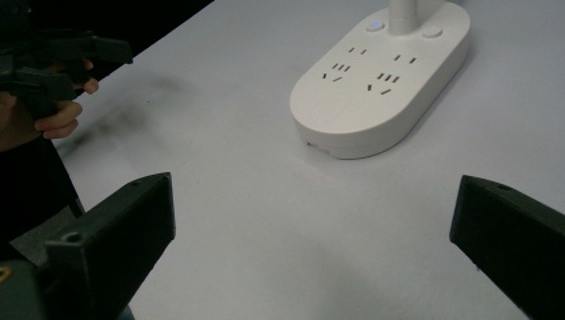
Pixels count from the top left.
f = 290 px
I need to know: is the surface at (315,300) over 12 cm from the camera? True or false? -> true
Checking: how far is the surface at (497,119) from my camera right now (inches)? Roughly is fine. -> 8 in
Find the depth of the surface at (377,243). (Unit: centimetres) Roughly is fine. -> 18 cm
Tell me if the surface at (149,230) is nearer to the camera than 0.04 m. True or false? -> false
